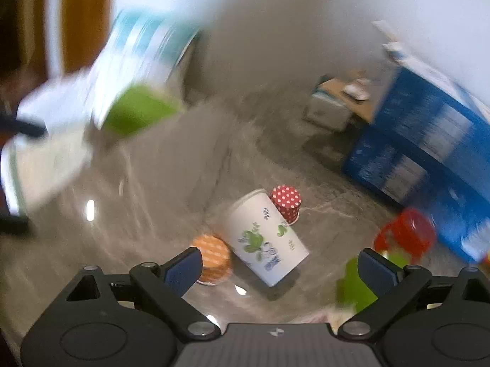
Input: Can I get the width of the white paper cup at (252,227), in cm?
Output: 5.6
